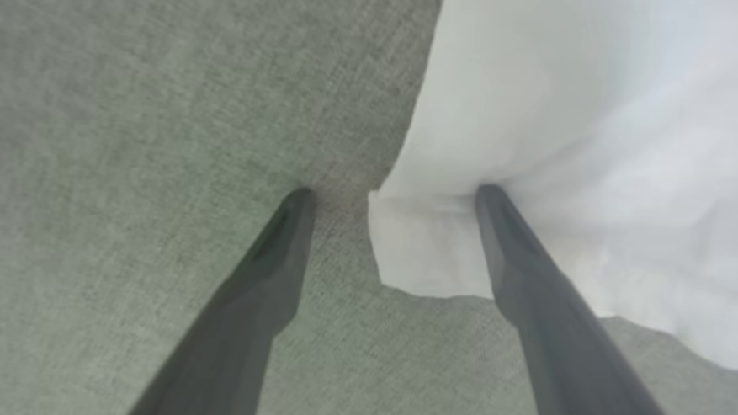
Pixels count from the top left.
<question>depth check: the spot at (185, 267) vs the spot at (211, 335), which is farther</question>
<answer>the spot at (185, 267)</answer>
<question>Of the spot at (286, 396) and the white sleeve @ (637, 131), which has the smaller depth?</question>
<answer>the white sleeve @ (637, 131)</answer>
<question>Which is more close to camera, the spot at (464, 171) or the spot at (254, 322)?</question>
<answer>the spot at (254, 322)</answer>
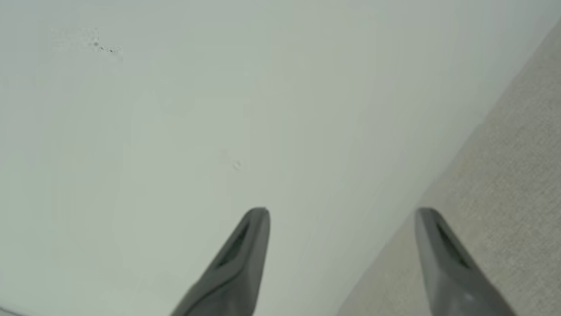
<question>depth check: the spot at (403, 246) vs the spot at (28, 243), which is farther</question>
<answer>the spot at (28, 243)</answer>
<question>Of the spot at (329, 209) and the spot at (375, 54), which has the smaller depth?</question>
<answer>the spot at (375, 54)</answer>
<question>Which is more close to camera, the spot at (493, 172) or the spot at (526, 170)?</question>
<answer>the spot at (526, 170)</answer>
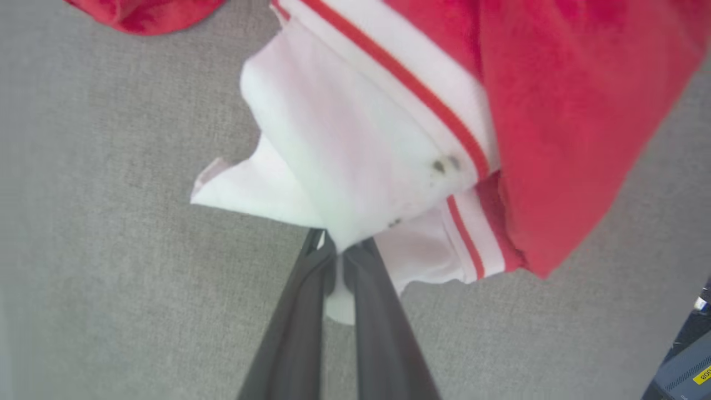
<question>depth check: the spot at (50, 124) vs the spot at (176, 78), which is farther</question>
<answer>the spot at (50, 124)</answer>
